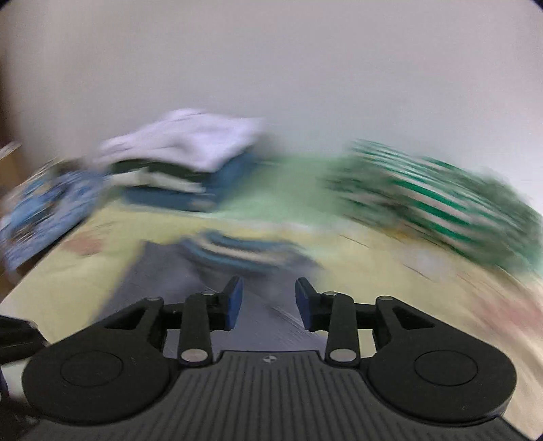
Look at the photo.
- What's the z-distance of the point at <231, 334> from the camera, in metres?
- 0.172 m
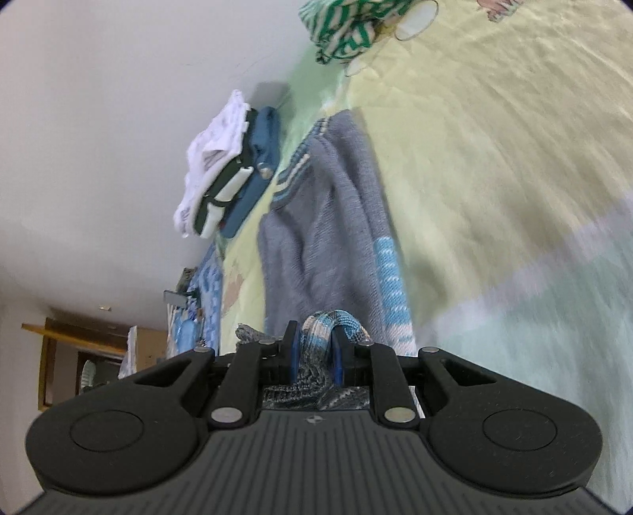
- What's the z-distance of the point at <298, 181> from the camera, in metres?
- 0.342 m
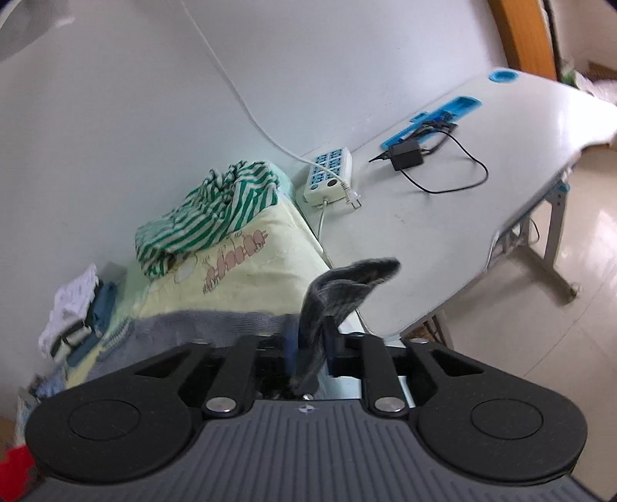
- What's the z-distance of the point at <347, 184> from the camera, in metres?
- 0.557 m
